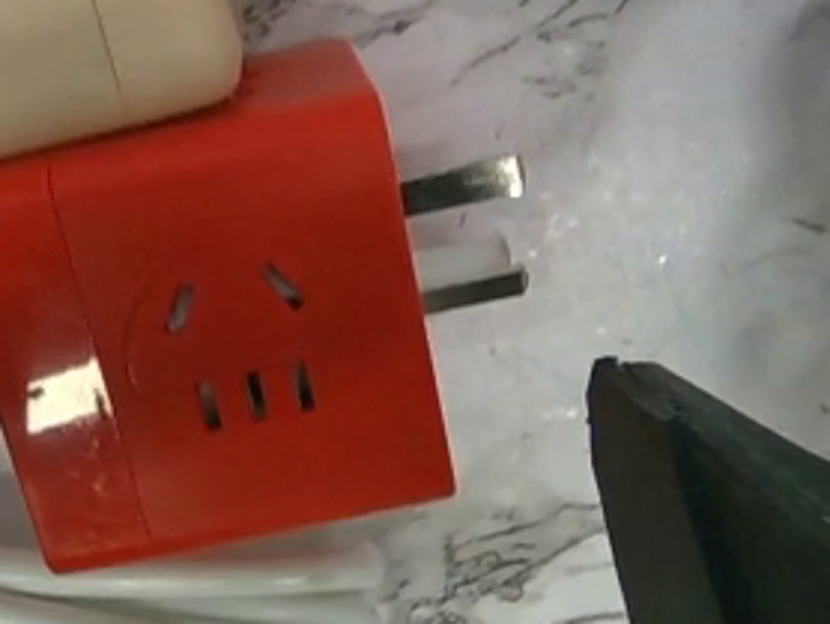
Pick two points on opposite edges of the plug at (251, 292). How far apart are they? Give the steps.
Physical size ≈ 5.7 cm
Opposite edges: (207, 114), (309, 523)
Apparent size = √((309 - 207)² + (523 - 114)²) = 422 px
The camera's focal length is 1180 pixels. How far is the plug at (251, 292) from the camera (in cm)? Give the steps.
Distance from the camera = focal length · physical size / apparent size = 1180 · 5.7 / 422 = 15.9 cm
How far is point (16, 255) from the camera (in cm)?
14.9
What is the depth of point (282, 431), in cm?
15.7
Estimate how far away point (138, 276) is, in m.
0.15
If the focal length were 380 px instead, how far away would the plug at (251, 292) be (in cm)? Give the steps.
Distance from the camera = focal length · physical size / apparent size = 380 · 5.7 / 422 = 5.1 cm
